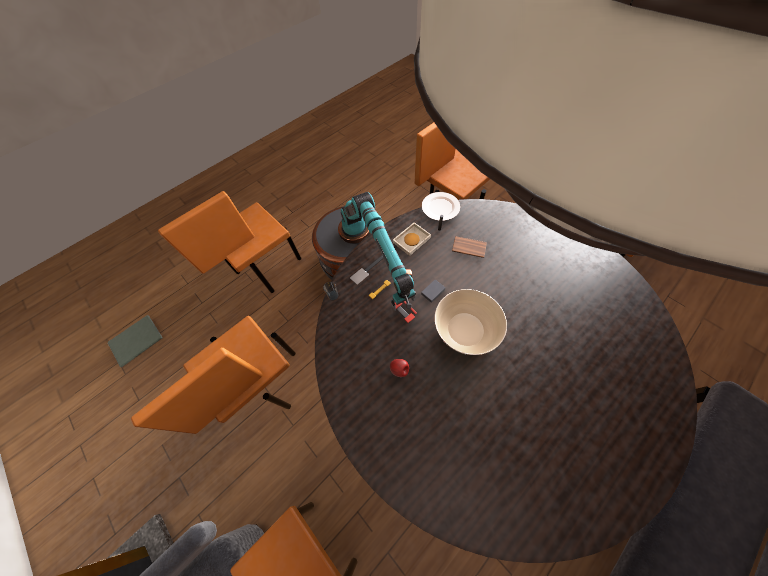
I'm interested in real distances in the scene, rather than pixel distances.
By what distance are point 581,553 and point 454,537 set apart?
492 millimetres

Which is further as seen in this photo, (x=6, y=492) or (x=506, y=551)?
(x=6, y=492)

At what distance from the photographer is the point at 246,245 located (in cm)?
241.3

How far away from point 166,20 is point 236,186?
297.3 centimetres

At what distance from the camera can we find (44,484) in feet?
6.90

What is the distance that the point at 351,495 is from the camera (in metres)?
1.99

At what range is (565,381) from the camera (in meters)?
1.51

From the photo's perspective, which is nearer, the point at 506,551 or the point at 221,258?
the point at 506,551

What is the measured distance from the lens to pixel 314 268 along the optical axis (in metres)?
2.86

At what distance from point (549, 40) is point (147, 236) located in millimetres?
3878

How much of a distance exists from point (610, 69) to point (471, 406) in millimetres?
1456

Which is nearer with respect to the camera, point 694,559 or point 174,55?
point 694,559

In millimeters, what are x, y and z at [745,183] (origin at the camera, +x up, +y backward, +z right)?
(88, -259, 306)

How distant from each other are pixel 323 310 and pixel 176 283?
6.323ft

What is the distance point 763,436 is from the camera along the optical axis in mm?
1588

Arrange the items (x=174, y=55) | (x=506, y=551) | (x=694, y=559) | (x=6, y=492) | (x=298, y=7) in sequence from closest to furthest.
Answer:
(x=506, y=551)
(x=694, y=559)
(x=6, y=492)
(x=174, y=55)
(x=298, y=7)

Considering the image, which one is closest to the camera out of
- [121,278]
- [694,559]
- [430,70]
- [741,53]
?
[741,53]

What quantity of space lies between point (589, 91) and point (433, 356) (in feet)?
4.71

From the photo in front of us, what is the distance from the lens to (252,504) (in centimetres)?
198.9

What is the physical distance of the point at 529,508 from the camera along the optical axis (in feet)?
4.19

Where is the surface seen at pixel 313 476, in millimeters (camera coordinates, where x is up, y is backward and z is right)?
(-1261, -2048, -471)

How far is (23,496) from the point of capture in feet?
6.81

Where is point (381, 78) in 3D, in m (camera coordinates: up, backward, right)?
(3.005, -4.393, -0.036)
